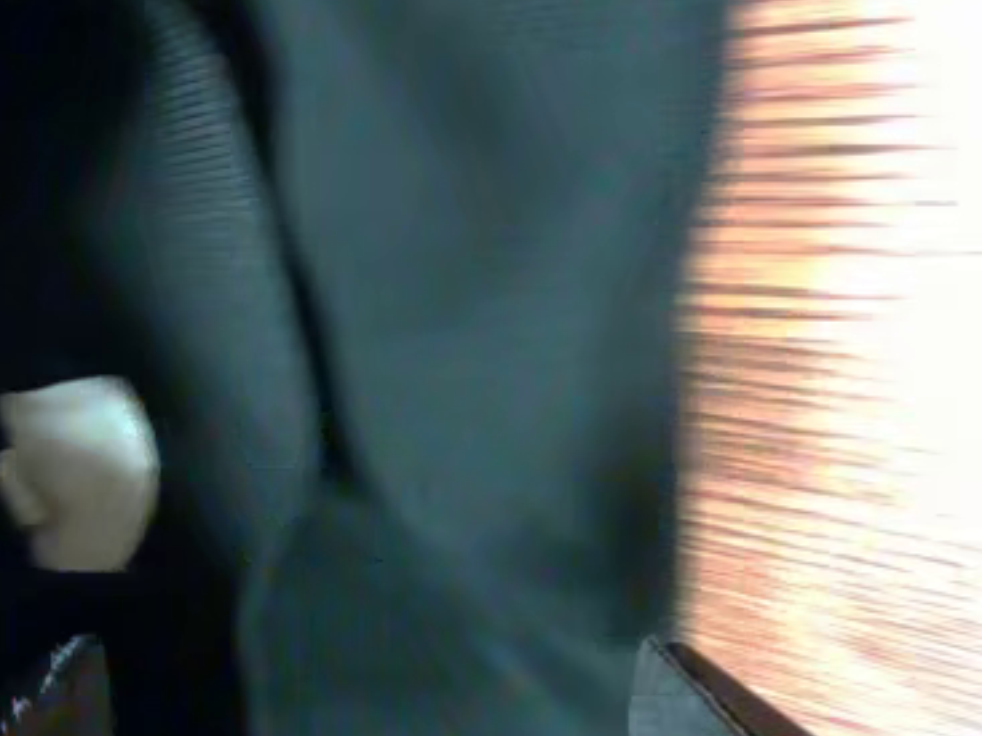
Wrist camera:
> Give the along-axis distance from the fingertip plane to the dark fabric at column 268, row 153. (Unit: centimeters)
5.1
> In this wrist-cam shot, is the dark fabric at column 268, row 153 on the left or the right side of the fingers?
left
